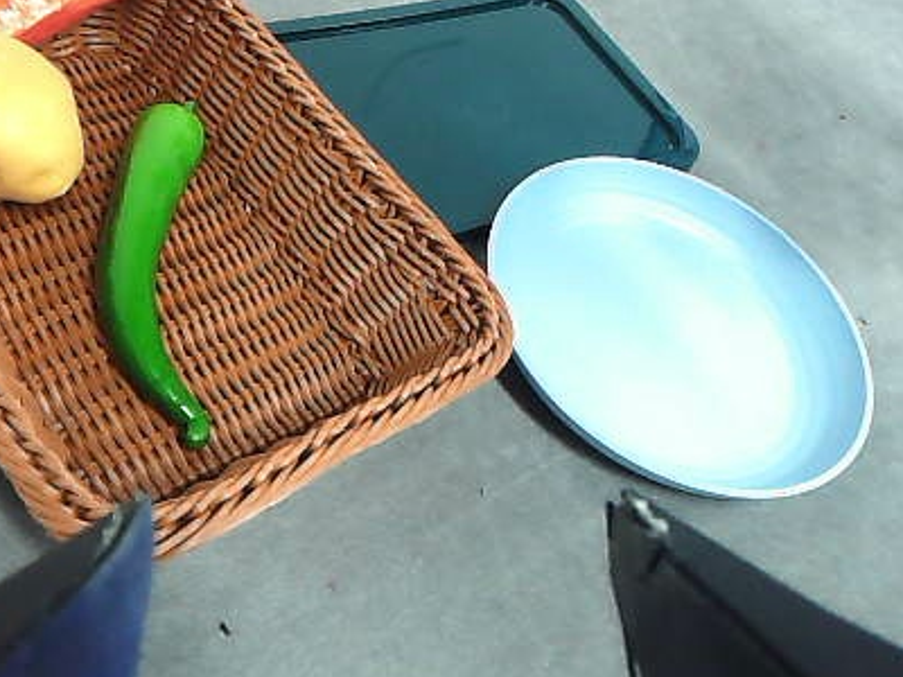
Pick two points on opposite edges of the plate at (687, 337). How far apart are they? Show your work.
Physical span ≈ 19.6 cm
Opposite edges: (506, 201), (850, 459)
Span in the image = √((850 − 506)² + (459 − 201)²) = 430 px
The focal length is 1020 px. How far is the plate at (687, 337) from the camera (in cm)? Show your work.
Depth = focal length × physical span / span in the image = 1020 × 19.6 / 430 = 46.5 cm
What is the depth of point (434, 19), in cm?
60.9
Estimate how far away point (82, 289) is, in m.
0.41
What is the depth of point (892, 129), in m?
0.69
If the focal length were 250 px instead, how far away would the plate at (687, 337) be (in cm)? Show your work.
Depth = focal length × physical span / span in the image = 250 × 19.6 / 430 = 11.4 cm
